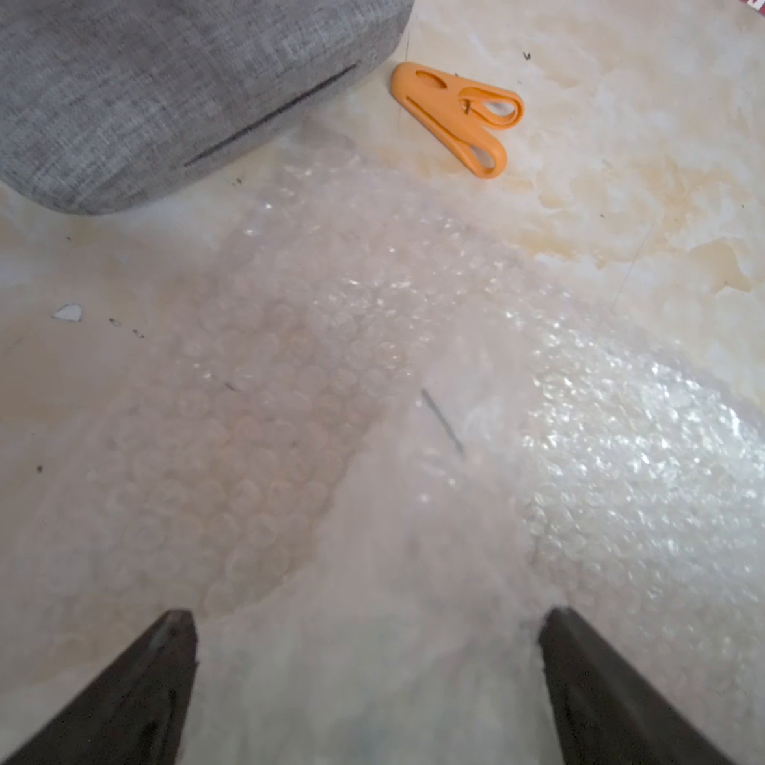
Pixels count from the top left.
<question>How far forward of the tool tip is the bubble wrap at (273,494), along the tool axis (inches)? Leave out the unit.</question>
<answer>1.9</answer>
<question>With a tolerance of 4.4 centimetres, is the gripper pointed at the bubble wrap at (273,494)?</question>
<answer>Yes.</answer>
